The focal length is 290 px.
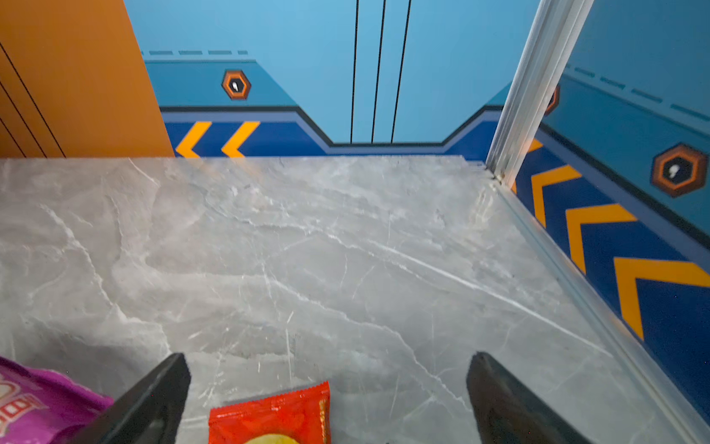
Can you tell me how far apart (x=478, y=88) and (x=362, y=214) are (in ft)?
0.926

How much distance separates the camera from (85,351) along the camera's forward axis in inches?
9.00

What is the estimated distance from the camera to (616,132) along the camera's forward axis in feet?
1.148

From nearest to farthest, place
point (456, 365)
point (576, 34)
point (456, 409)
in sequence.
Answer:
point (456, 409) < point (456, 365) < point (576, 34)

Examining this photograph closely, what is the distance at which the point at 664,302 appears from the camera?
1.030ft

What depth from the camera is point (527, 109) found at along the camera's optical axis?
1.505 feet

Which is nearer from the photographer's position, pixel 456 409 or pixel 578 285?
pixel 456 409

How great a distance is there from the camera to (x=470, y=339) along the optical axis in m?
0.268

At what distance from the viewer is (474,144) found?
0.532 meters

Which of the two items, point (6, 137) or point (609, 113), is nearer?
point (609, 113)

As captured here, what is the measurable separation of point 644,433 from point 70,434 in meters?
0.368

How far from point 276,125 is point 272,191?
0.132 meters

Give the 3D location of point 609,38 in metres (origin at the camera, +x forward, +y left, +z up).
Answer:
(0.353, -0.294, 0.200)

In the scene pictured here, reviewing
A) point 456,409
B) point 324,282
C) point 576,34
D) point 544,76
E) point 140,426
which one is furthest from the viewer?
point 544,76

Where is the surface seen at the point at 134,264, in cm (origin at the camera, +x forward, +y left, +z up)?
(29.7, 24.7, -4.4)

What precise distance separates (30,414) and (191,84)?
1.389ft

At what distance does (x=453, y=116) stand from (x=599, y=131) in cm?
19.2

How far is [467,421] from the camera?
0.726 feet

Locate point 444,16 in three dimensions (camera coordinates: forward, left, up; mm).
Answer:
(403, -124, 271)

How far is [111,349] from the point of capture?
0.759ft

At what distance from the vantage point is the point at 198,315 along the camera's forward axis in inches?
10.27

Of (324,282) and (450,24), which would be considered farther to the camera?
(450,24)

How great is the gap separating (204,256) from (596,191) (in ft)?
1.562
